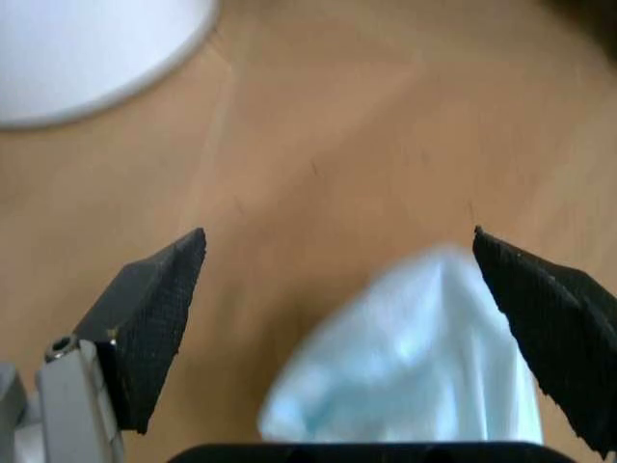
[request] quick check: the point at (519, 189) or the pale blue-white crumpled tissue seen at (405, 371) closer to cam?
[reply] That would be the pale blue-white crumpled tissue seen at (405, 371).
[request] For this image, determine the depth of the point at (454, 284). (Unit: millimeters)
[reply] Roughly 187 mm from the viewpoint.
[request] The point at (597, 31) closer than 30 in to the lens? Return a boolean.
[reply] True
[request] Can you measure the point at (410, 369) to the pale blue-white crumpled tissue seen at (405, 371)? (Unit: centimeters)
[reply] Straight line: 0.3 cm.
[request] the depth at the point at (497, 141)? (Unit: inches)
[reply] Roughly 11.6 in from the viewpoint.
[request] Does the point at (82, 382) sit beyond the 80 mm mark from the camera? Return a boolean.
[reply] False
